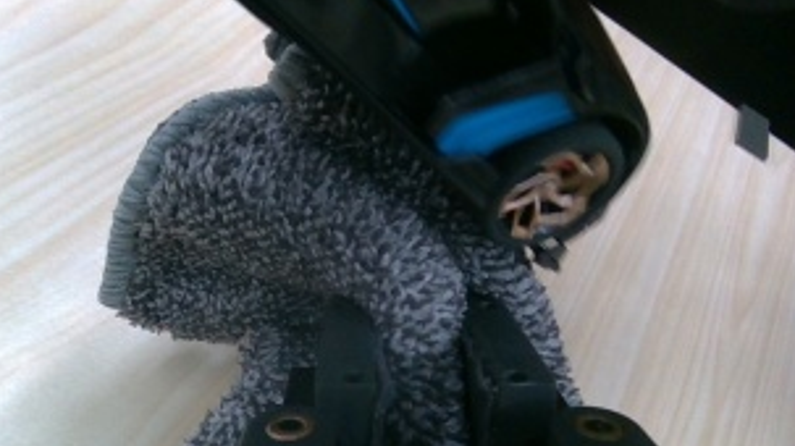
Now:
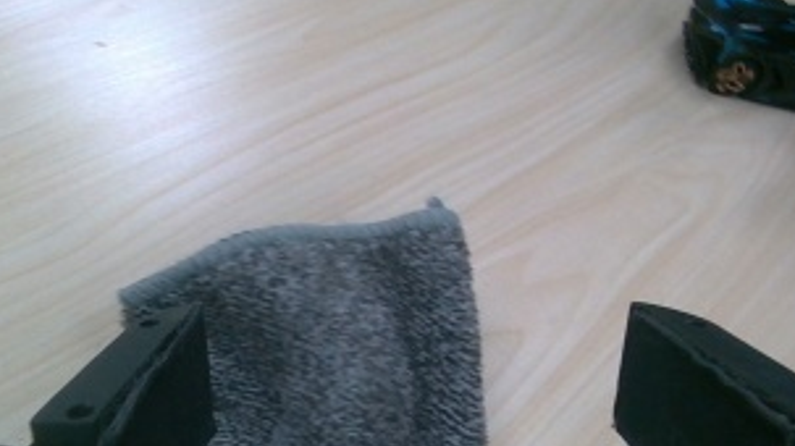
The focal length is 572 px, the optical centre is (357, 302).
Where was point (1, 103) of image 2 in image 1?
out of view
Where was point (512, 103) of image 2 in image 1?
[9, 148]
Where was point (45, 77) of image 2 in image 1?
out of view
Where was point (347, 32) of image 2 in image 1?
out of view
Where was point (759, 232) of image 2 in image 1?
hidden
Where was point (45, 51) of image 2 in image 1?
out of view
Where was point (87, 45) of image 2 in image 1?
out of view
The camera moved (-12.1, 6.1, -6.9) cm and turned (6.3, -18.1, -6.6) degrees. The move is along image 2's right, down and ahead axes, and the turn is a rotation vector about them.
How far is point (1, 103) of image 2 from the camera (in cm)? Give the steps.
Same point in image 1: out of view, so can't triangulate
Depth by eye ≈ 24.1 cm
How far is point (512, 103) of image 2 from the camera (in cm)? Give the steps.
Same point in image 1: (9, 148)
Lens distortion: small
Without the rotation = (9, 148) rotated by (-6.3, 18.1, 6.6) degrees = (241, 204)
Parallax in x = 241 - 512 = -271 px
Pixels from centre = 241 - 357 = -116 px
Depth = (focal length · move right - pixels from centre · move ahead) / parallax = (572 · (-12.1) - (-116) · (-6.9)) / (-271) = (-6921.2 - 800.4) / (-271) = -7721.6 / (-271) = 28.5 cm
